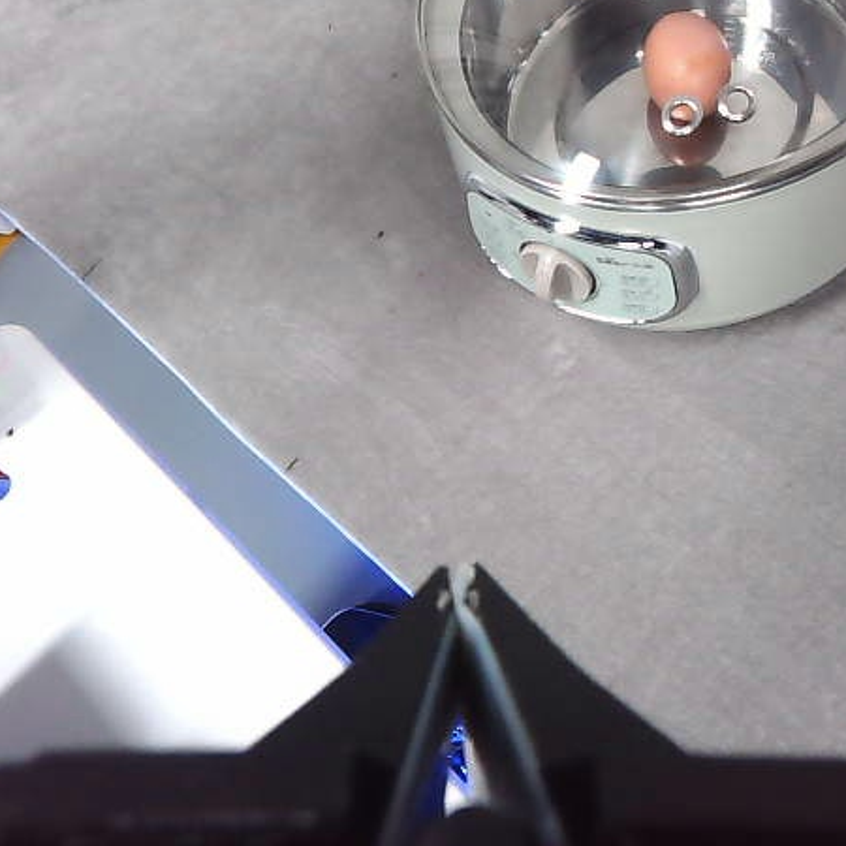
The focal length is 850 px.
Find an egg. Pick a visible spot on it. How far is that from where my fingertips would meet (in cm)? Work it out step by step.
Where the fingertips would meet: at (459, 587), depth ≈ 13.4 cm
Egg: at (685, 51), depth ≈ 41.8 cm
Forward = object depth − fingertip depth = 41.8 − 13.4 = 28.4 cm
Right of the fingertips ≈ 11.0 cm
Down from the fingertips ≈ -20.9 cm
Straight-line distance = √(forward² + right² + down²) = √(28.4² + 11.0² + (-20.9)²) = 36.9 cm
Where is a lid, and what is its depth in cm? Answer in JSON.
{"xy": [531, 55], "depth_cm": 48.7}
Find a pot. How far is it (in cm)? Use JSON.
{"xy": [630, 224], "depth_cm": 36.0}
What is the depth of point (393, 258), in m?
0.535
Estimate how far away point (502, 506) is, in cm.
46.4
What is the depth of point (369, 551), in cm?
47.2
